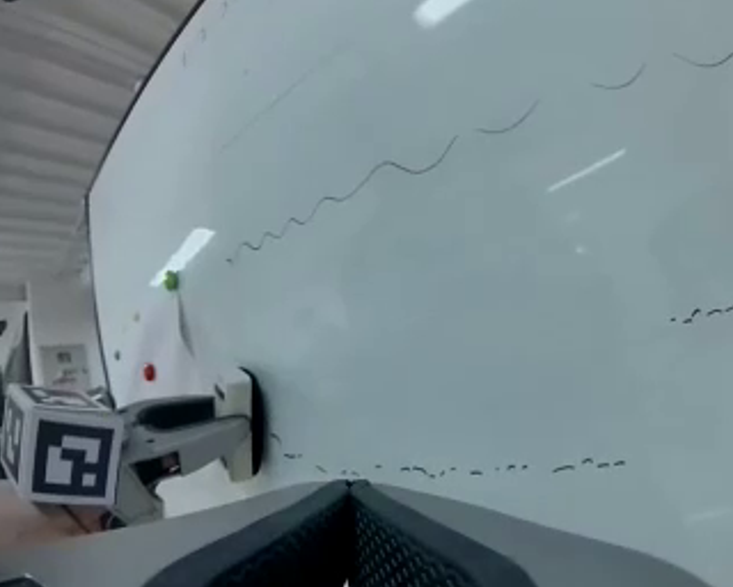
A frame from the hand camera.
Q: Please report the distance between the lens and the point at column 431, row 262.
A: 0.245 m
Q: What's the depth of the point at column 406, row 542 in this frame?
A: 0.070 m
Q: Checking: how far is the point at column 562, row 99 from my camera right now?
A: 0.192 m
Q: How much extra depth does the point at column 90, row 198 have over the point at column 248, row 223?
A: 0.368 m
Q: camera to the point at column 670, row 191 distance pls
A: 0.161 m
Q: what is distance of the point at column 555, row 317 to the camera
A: 0.200 m
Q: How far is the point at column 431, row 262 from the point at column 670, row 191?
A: 0.158 m
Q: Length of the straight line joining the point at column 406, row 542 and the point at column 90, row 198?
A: 1.010 m
